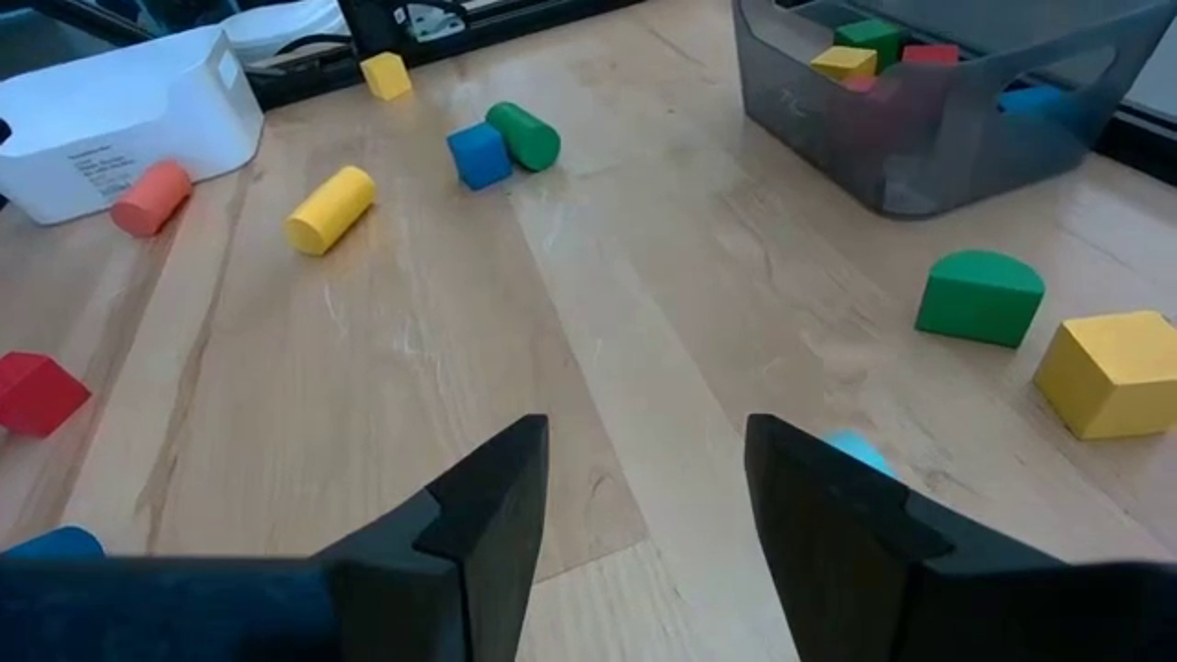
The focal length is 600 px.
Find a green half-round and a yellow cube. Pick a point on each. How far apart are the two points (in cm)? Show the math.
Green half-round: pixel (981, 300), depth ≈ 22.9 cm
Yellow cube: pixel (1113, 374), depth ≈ 18.7 cm
Gap across the image ≈ 3.0 cm
Depth gap = 22.9 − 18.7 = 4.2 cm
Straight-line distance = √(gap across the image² + depth gap²) = √(3.0² + 4.2²) = 5.2 cm
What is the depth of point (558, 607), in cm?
19.5
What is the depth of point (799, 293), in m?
0.280
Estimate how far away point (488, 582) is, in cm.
6.7
